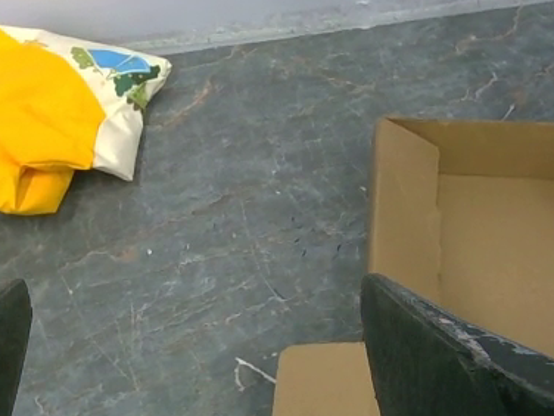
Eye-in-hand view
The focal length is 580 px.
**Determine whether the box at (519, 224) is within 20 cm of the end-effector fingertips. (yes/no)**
No

